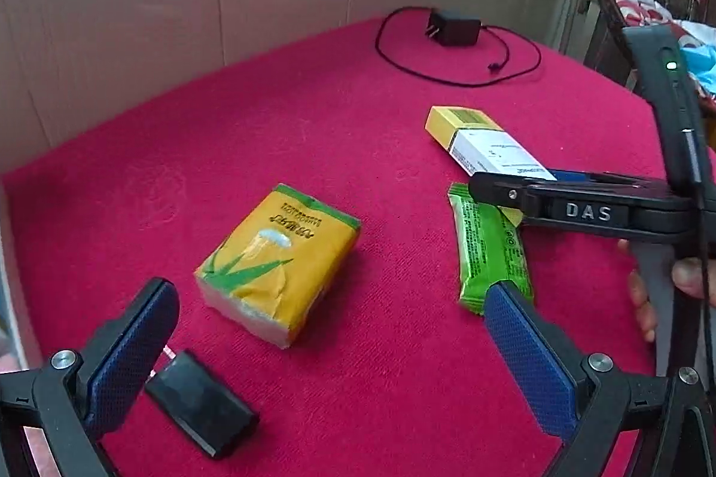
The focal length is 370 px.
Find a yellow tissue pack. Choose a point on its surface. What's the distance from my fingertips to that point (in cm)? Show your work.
Where the fingertips would meet: pixel (330, 281), depth: about 13.1 cm
Yellow tissue pack: pixel (279, 265), depth: about 16.1 cm
Ahead = object depth - fingertip depth = 16.1 - 13.1 = 3.0 cm
Right of the fingertips: about -2.3 cm
Down from the fingertips: about 0.1 cm
Straight-line distance = sqrt(ahead^2 + right^2 + down^2) = sqrt(3.0^2 + (-2.3)^2 + 0.1^2) = 3.8 cm
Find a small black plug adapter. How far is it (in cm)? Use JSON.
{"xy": [201, 402], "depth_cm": 12.1}
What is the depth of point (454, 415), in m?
0.14
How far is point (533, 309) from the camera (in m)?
0.09
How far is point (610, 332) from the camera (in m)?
0.17
